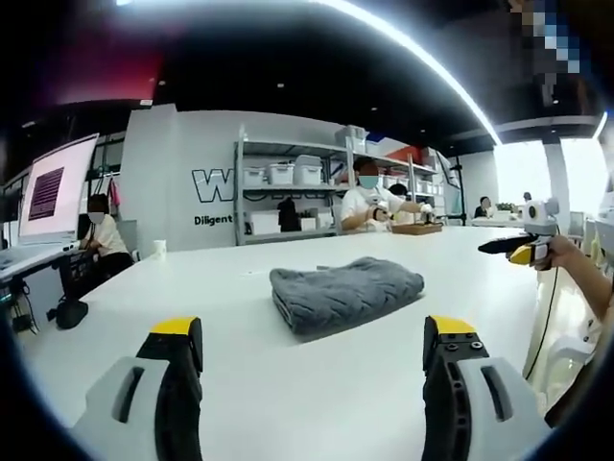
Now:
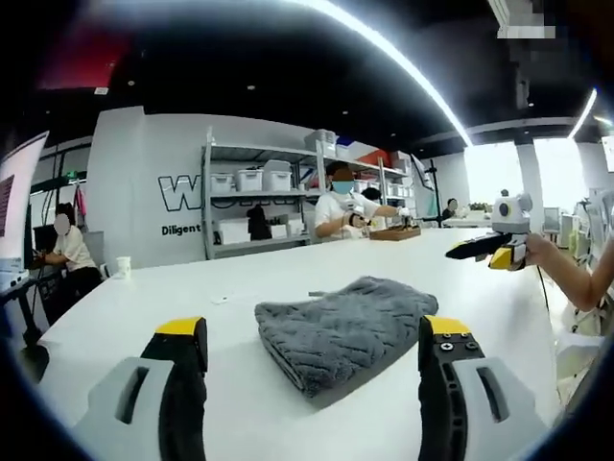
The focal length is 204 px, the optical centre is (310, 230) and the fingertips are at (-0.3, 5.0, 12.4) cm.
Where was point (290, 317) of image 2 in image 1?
[296, 280]
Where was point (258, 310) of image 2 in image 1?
[272, 273]
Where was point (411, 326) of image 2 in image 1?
[390, 293]
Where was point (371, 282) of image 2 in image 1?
[371, 261]
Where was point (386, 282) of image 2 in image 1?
[383, 262]
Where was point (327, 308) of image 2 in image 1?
[327, 276]
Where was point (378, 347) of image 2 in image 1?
[356, 303]
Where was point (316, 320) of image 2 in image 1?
[316, 284]
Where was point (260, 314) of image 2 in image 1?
[273, 276]
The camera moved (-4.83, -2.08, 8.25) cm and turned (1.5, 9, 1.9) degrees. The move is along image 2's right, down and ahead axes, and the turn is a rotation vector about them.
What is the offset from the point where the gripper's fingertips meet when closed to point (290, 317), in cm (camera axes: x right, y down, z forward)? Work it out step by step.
Match in image 1: (296, 280)
Lens distortion: too large to triangulate
Depth by eye ≈ 25.9 cm
Right of the camera ≈ -2.7 cm
Down from the camera ≈ 12.0 cm
From the fingertips = (right, down, depth) - fingertips = (-2.7, 12.0, 25.9) - (-0.3, 5.0, 12.4) = (-2.4, 7.0, 13.5) cm
Between the fingers? no
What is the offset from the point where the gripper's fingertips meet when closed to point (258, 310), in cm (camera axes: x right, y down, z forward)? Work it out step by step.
Match in image 1: (272, 273)
Lens distortion: too large to triangulate
Depth by eye ≈ 25.7 cm
Right of the camera ≈ -7.1 cm
Down from the camera ≈ 11.0 cm
From the fingertips = (right, down, depth) - fingertips = (-7.1, 11.0, 25.7) - (-0.3, 5.0, 12.4) = (-6.8, 6.0, 13.3) cm
Between the fingers? no
